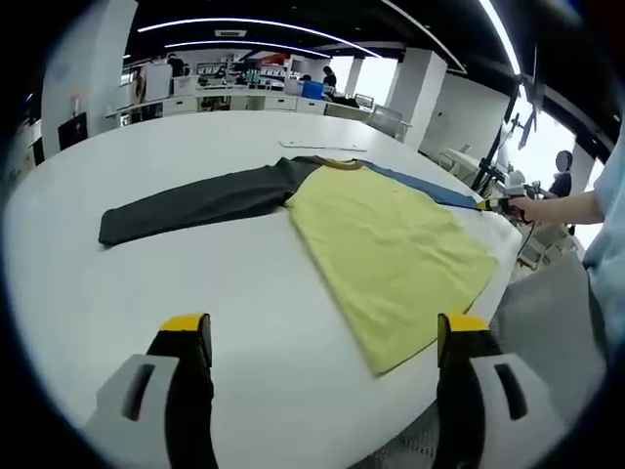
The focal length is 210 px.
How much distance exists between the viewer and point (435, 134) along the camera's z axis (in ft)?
13.705

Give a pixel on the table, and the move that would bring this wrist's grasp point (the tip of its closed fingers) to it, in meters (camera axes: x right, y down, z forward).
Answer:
(225, 292), offset (-0.089, 0.009, 0.049)

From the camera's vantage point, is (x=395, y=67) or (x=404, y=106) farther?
(x=395, y=67)

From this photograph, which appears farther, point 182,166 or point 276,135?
point 276,135

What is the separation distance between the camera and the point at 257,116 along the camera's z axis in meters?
0.767

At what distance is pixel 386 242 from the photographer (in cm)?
28.2

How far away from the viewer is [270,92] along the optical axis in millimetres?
2294

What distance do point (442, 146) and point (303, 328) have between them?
536.1 cm

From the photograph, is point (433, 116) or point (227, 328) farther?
point (433, 116)

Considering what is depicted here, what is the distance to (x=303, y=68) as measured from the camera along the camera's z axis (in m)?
4.151

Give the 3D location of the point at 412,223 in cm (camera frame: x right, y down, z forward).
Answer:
(16.1, -1.1, 34.2)

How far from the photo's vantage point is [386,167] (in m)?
0.562

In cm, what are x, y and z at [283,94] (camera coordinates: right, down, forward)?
(-50.5, -177.8, 225.5)

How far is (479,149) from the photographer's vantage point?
11.038 feet

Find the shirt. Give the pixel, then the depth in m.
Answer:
(385, 248), 0.272 m

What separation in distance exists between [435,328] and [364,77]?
22.237 ft

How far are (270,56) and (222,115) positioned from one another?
6.482 metres

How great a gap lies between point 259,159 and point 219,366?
394 millimetres

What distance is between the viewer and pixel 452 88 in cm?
336.9
